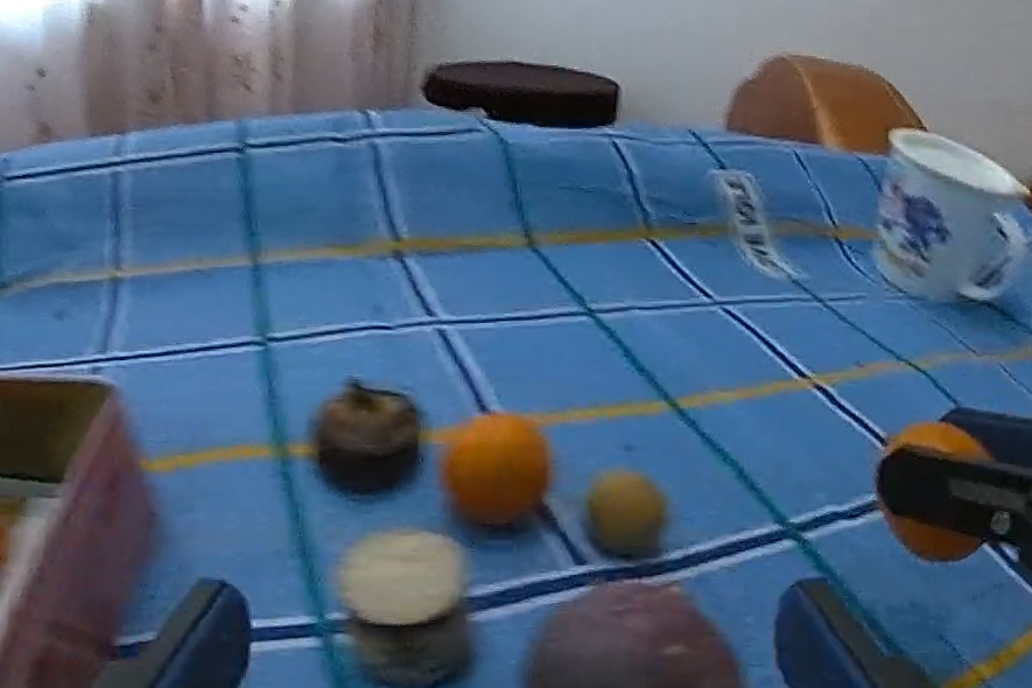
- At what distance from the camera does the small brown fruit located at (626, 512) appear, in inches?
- The distance from the camera to the small brown fruit located at (626, 512) is 8.3in.
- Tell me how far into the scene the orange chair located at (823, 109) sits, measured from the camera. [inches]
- The estimated depth of the orange chair located at (823, 109) from the camera is 50.1in.
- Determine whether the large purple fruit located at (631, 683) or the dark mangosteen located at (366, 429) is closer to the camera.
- Of the large purple fruit located at (631, 683) and the dark mangosteen located at (366, 429), the shallower in depth is the large purple fruit.
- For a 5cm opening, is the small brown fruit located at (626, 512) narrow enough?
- yes
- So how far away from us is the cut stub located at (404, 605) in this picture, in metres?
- The camera is separated from the cut stub located at (404, 605) by 0.160m.
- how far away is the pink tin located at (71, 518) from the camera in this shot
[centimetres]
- The distance between the lens and the pink tin located at (71, 518) is 15.0cm.
